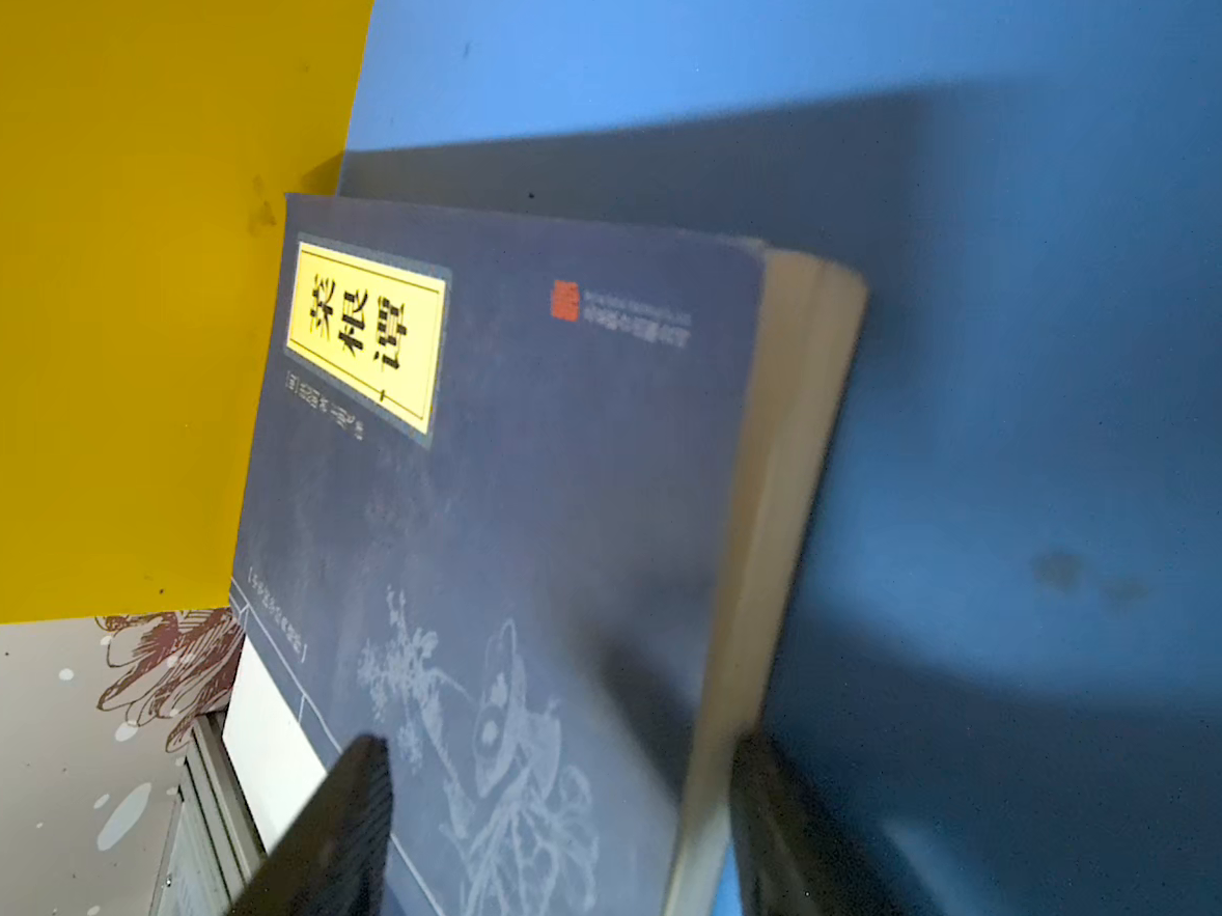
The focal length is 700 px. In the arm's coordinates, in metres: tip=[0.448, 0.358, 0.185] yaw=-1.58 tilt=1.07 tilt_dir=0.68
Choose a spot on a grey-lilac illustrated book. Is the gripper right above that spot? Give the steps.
Grey-lilac illustrated book: pixel (550, 408)
Going straight down, the gripper lands at: (583, 762)
Gap right in the image ≈ -0.002 m
Gap up in the image ≈ 0.047 m
Image right, in the arm's axes = (cos(yaw), sin(yaw)) = (cos(-1.58), sin(-1.58)) = (-0.009, -1.000)
Image up, in the arm's axes = (-sin(yaw), cos(yaw)) = (1.000, -0.009)
Move = gap right × image right + gap up × image up = -0.002 × (-0.009, -1.000) + 0.047 × (1.000, -0.009) = (0.047, 0.002) m
New position = tip + move = (0.448, 0.358) + (0.047, 0.002) = (0.495, 0.360) m
Distance to move = √(0.047² + 0.002²) = 0.047 m
Lined up (within 0.02 m)? 0.047 ≥ 0.02, so no
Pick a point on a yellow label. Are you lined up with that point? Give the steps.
Yellow label: pixel (363, 330)
Going straight down, the gripper lands at: (583, 762)
Gap right in the image ≈ -0.073 m
Gap up in the image ≈ 0.077 m
Image right, in the arm's axes = (cos(yaw), sin(yaw)) = (cos(-1.58), sin(-1.58)) = (-0.009, -1.000)
Image up, in the arm's axes = (-sin(yaw), cos(yaw)) = (1.000, -0.009)
Move = gap right × image right + gap up × image up = -0.073 × (-0.009, -1.000) + 0.077 × (1.000, -0.009) = (0.078, 0.072) m
New position = tip + move = (0.448, 0.358) + (0.078, 0.072) = (0.526, 0.430) m
Distance to move = √(0.078² + 0.072²) = 0.106 m
Lined up (within 0.02 m)? 0.106 ≥ 0.02, so no
